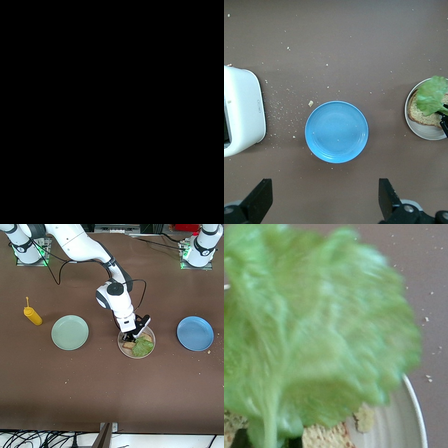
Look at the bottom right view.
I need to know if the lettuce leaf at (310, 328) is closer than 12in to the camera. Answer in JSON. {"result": true}
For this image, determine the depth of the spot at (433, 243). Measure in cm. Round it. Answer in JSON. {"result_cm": 27}
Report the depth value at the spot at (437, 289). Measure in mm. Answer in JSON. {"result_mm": 257}
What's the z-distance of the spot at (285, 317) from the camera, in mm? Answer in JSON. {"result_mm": 127}
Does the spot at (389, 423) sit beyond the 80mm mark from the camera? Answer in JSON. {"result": true}
